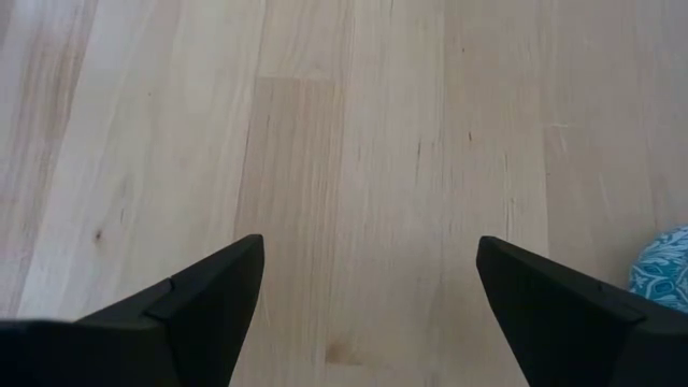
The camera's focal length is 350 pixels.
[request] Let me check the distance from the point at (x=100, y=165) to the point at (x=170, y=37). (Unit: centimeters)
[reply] 7.6 cm or so.
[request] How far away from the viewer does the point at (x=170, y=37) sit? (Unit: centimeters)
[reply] 18.4 cm from the camera.
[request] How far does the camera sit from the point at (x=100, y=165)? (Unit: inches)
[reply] Roughly 6.7 in from the viewpoint.
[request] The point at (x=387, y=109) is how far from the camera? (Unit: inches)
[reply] It's about 6.7 in away.
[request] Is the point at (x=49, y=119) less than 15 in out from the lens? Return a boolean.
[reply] True
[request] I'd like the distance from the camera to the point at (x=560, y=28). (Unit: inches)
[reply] It's 6.9 in away.
